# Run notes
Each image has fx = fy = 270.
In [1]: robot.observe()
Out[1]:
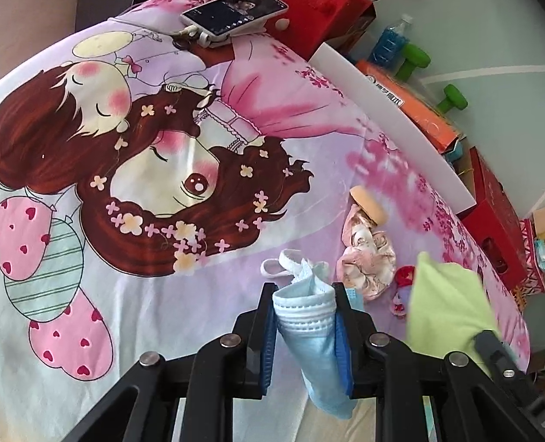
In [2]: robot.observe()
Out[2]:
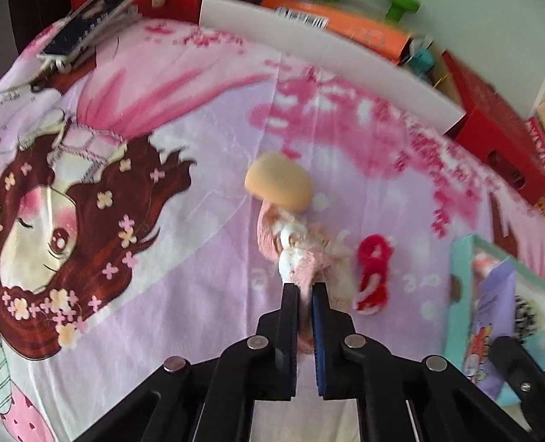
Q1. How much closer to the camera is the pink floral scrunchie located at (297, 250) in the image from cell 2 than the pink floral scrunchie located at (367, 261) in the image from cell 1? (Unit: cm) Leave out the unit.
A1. 9.1

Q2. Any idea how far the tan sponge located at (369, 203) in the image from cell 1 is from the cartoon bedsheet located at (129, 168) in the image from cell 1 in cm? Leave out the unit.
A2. 21.7

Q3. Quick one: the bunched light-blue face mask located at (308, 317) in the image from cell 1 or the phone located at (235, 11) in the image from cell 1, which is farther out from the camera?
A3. phone

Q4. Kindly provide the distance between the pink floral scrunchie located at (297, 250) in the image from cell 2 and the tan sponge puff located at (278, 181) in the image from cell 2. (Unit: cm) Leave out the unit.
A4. 5.5

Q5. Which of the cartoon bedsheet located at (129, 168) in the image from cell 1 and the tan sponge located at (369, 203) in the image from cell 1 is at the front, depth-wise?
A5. cartoon bedsheet

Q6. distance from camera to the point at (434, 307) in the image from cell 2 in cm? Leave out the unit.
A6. 19.3

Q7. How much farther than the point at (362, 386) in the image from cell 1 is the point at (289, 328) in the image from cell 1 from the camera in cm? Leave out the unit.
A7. 3.6

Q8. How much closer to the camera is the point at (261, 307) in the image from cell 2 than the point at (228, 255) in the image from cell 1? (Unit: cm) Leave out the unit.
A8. 3.2

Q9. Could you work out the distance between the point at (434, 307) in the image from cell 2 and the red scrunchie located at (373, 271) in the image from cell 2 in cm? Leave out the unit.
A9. 8.6

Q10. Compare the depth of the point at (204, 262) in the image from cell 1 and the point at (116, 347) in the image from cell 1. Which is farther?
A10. point at (204, 262) in the image from cell 1

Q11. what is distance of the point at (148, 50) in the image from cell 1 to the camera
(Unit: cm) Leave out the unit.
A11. 21.6

